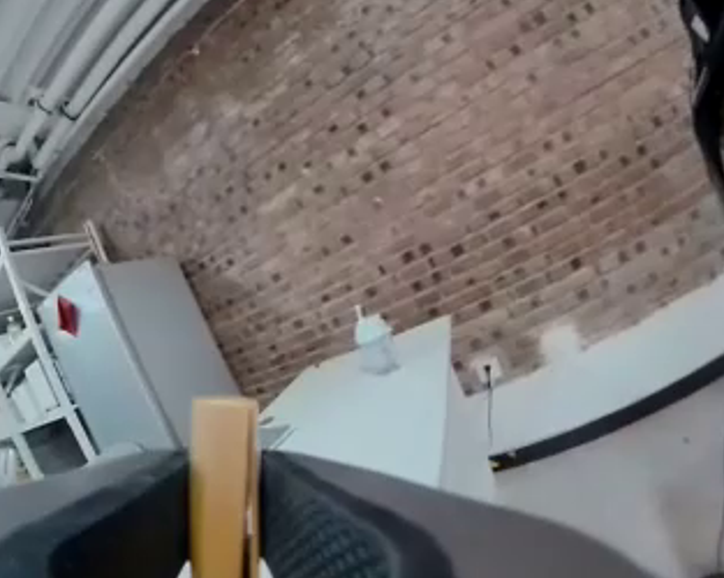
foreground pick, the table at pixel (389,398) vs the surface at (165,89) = table at pixel (389,398)
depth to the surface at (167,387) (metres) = 1.22
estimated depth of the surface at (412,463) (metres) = 0.55
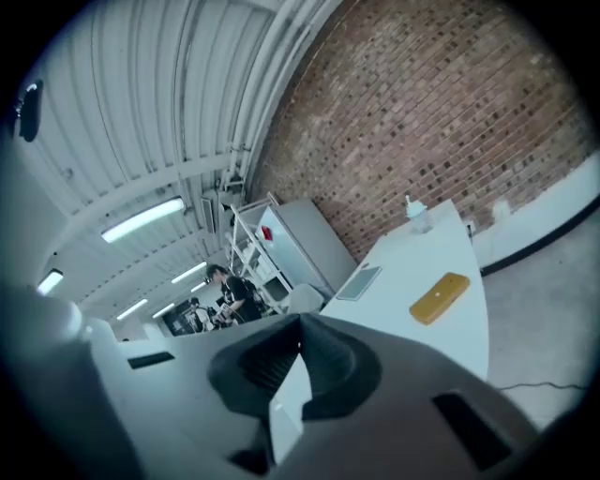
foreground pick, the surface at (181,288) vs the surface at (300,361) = surface at (300,361)
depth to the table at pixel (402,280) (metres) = 0.43
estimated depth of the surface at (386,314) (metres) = 0.35
